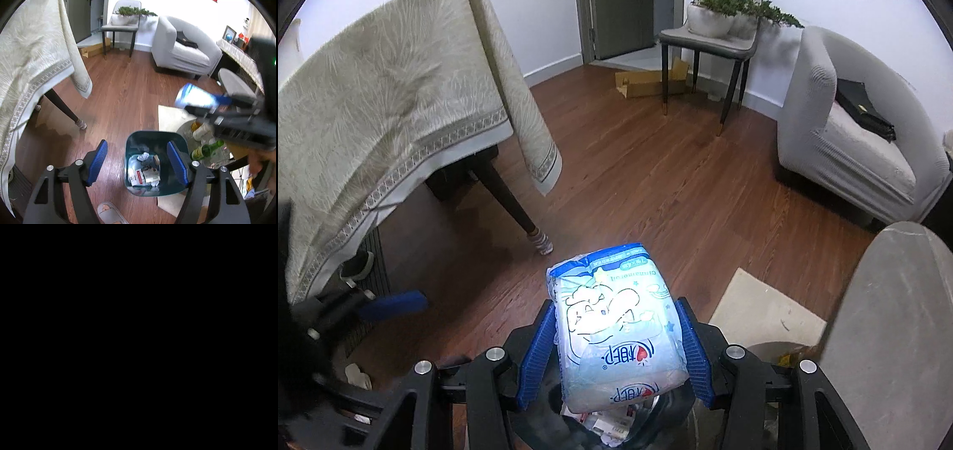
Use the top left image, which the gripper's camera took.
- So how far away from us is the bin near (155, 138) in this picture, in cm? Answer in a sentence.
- It's 41.4 cm away.
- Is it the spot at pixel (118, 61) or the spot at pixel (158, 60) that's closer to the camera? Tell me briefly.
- Should be the spot at pixel (158, 60).
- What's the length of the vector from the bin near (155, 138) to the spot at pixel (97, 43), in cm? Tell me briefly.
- Straight line: 195.4 cm.
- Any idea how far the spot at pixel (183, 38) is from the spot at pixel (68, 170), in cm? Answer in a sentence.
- I'd say 142.1 cm.
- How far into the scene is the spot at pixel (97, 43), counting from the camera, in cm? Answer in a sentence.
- I'd estimate 155.2 cm.
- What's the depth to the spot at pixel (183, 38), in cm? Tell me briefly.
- About 95.6 cm.
